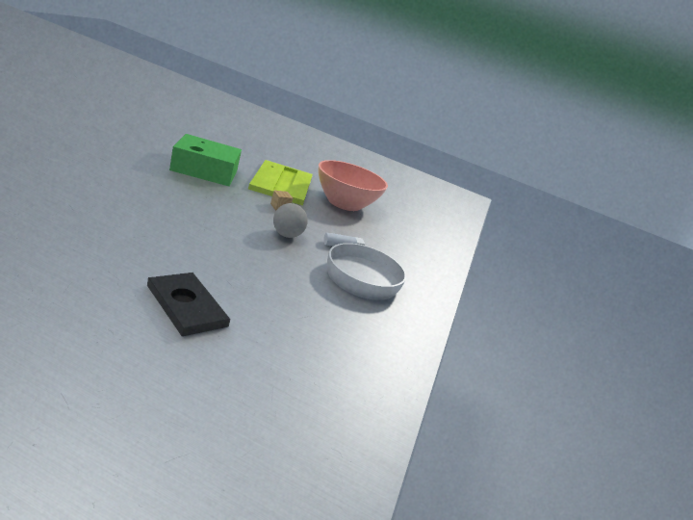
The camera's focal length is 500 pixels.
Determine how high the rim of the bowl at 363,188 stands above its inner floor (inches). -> 2
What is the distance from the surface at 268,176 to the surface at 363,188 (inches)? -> 6
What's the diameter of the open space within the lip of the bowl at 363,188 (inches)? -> 4
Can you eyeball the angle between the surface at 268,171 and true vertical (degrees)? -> 90
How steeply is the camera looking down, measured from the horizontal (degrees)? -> 26
